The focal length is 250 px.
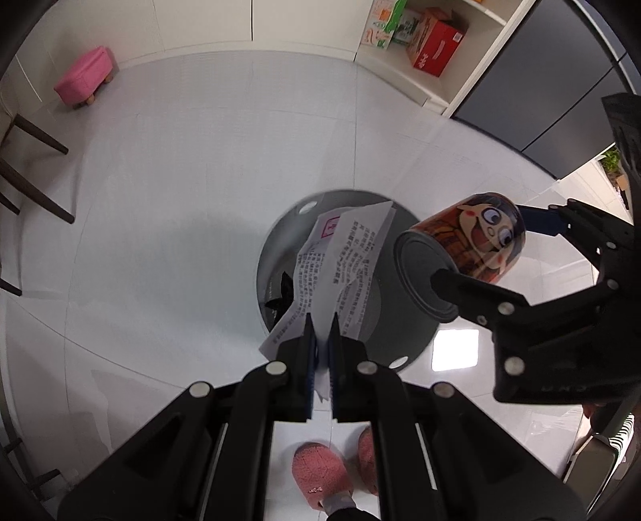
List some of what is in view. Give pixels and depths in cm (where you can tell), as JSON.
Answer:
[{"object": "white floor", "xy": [168, 209], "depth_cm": 50.5}, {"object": "cartoon can", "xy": [473, 244], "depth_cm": 11.0}, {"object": "shelves", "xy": [452, 60]}, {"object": "printed paper", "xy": [344, 256], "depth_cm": 10.1}, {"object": "pink stool", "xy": [83, 76]}, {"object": "round grey bin", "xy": [280, 256]}]

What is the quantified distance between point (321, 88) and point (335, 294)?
32.47 inches

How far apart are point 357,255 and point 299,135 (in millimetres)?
607

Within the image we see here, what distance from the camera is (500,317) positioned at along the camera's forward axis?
0.07 meters

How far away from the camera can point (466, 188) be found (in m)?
0.65

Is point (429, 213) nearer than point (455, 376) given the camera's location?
No

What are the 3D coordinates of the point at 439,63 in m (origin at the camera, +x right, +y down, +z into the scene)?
(0.469, -0.780, 0.658)

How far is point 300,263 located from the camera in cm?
11.8

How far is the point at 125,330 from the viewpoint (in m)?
0.42

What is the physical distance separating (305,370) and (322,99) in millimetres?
800

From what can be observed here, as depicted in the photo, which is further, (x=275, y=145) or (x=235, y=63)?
(x=235, y=63)

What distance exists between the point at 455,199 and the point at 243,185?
1.911 feet

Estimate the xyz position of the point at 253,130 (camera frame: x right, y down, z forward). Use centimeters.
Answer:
(-18.6, -35.6, 59.3)

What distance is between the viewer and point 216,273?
48.7cm

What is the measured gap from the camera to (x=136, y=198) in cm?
49.8

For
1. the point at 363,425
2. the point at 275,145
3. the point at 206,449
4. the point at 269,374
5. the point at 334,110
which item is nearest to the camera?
the point at 206,449

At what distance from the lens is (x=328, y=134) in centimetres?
62.1

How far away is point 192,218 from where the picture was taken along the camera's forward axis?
50.8 centimetres
